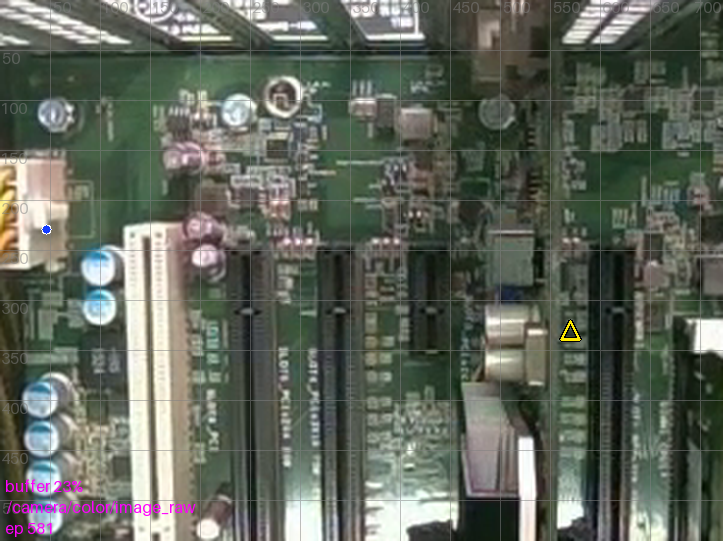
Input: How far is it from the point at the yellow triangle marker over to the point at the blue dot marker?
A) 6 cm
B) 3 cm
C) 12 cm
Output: C) 12 cm
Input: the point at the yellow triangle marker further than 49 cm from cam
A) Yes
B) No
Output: B) No
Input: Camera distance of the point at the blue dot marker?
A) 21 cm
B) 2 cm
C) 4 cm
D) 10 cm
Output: A) 21 cm
